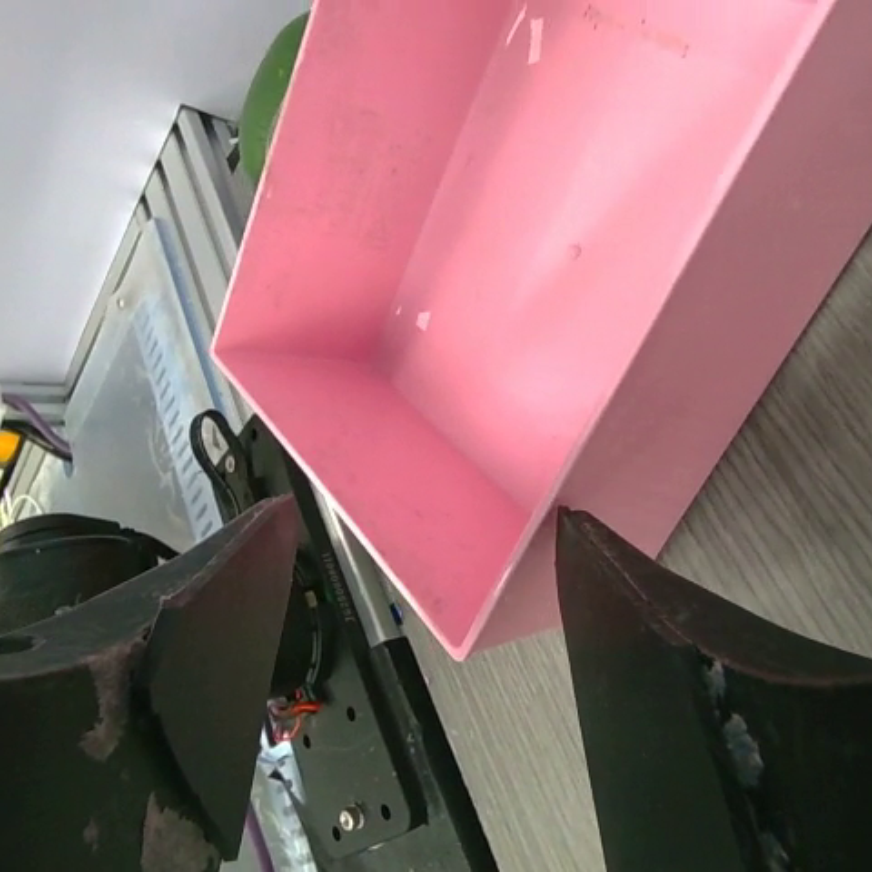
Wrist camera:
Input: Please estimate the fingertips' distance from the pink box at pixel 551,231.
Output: 0.121 m.
